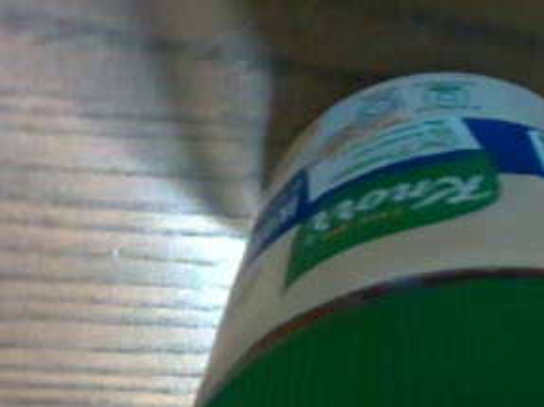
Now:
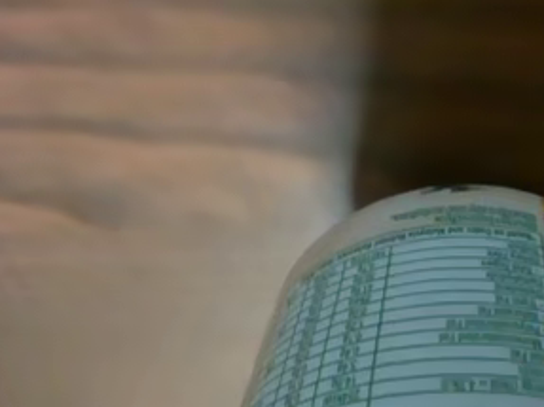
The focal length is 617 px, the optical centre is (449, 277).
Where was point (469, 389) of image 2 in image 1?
moved
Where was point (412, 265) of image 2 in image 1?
moved
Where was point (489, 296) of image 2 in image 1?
moved
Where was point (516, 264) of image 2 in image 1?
moved
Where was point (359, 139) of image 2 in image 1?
out of view
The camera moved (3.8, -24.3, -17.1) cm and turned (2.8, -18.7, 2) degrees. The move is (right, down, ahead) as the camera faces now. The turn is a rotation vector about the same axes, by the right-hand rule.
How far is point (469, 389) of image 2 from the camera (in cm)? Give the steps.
Match in image 1: it moved, so can't triangulate
Estimated depth ≈ 6.6 cm
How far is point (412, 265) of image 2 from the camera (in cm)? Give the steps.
Match in image 1: it moved, so can't triangulate
Estimated depth ≈ 8.1 cm
